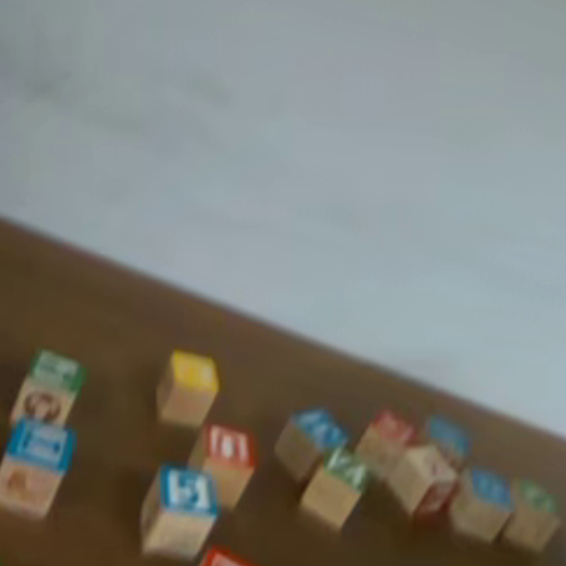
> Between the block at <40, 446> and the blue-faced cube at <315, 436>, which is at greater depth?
The blue-faced cube.
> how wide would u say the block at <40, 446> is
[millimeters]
30 mm.
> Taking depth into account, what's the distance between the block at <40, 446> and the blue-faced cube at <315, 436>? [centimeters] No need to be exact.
18 cm.
